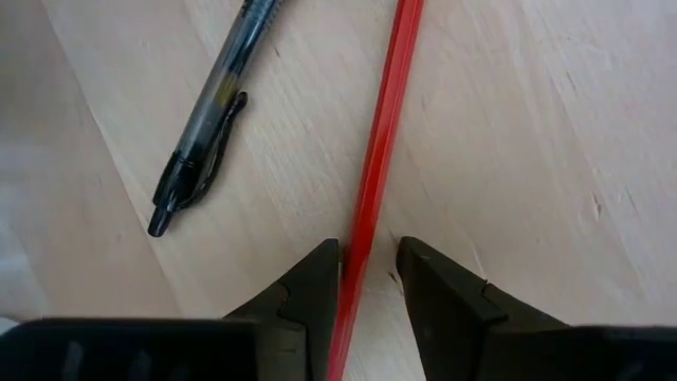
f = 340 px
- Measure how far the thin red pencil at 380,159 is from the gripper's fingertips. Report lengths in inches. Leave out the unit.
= 1.3
